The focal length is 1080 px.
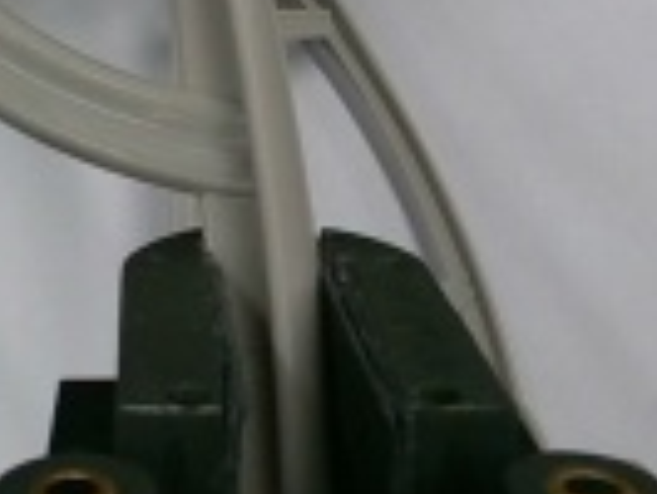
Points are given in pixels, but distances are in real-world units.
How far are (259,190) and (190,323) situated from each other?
0.015m

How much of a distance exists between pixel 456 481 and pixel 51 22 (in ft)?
0.990

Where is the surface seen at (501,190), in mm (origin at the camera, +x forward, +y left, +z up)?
(356, -54, 18)

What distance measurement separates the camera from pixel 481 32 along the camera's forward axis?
389 mm

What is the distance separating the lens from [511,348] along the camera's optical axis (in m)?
0.326

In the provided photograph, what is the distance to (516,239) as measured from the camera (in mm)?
347

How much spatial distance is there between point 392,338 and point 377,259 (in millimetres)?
18

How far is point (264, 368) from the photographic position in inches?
3.81

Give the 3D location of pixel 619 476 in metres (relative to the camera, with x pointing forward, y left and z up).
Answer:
(0.076, -0.019, -0.016)

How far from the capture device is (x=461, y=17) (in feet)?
1.283

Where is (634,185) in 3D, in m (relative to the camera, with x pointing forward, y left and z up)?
(0.370, -0.098, 0.020)

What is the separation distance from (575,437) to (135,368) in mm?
254

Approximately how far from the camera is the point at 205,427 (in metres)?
0.075

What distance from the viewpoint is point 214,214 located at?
0.339ft

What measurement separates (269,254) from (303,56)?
0.913 ft

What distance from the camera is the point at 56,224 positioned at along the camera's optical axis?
0.310m

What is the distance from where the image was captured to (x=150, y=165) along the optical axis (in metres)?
0.097

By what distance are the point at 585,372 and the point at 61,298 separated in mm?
154
